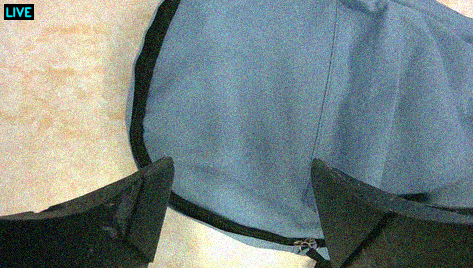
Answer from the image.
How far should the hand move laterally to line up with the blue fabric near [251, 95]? right: 1.1 cm
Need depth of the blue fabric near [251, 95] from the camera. 24.2 cm
